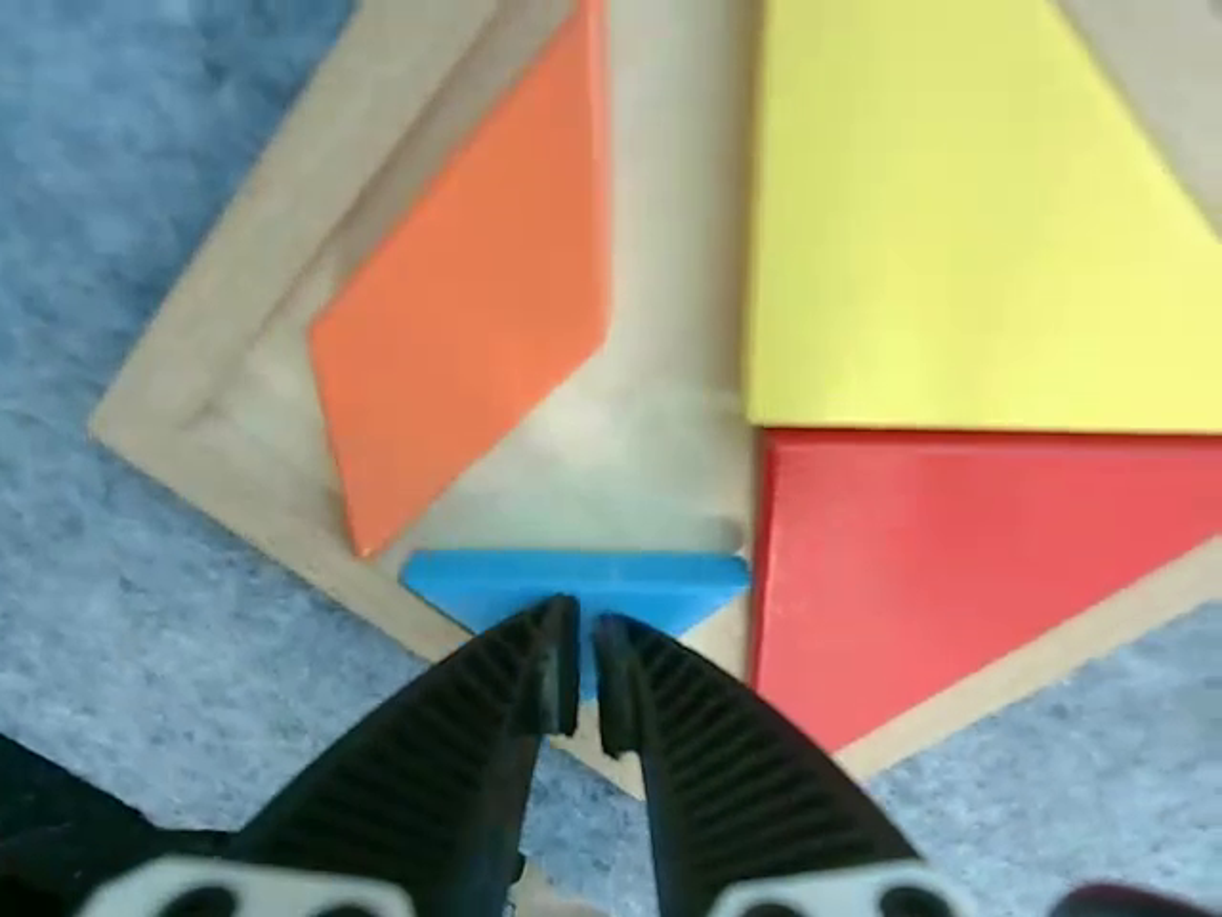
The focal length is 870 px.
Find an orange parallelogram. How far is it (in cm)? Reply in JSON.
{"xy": [470, 316], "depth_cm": 10.7}
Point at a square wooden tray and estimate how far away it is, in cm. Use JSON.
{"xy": [209, 413], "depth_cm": 11.8}
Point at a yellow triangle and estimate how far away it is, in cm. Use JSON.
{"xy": [934, 209], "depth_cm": 9.5}
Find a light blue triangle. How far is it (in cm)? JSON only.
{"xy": [571, 579], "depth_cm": 12.7}
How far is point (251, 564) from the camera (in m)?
0.13
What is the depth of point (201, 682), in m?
0.15
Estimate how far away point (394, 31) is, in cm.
9.0
